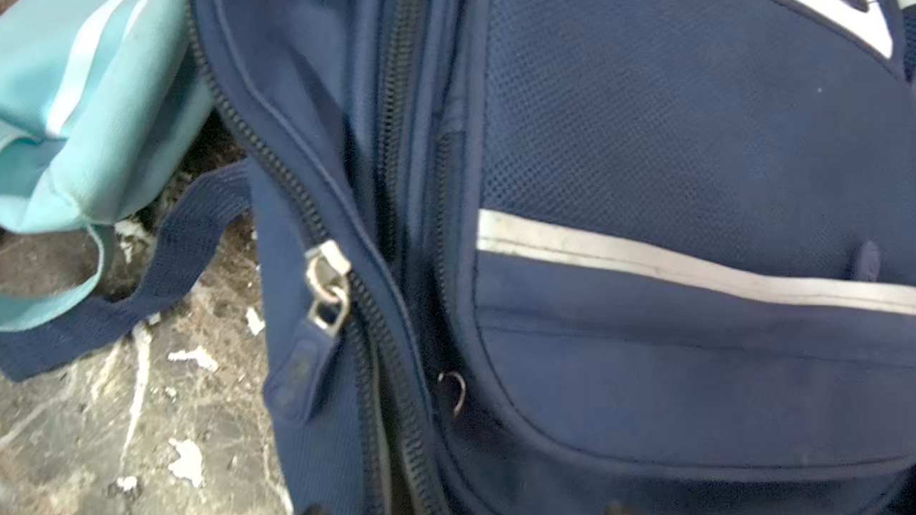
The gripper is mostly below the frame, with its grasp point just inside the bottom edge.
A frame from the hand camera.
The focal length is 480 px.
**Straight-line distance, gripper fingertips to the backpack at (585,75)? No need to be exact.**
11 cm

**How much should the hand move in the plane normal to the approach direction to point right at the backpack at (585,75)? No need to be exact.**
4 cm right; 6 cm up

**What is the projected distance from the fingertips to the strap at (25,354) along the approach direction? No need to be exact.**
8 cm

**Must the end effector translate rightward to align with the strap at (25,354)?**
no

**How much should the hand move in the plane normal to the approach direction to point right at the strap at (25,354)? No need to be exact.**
17 cm left; 4 cm down

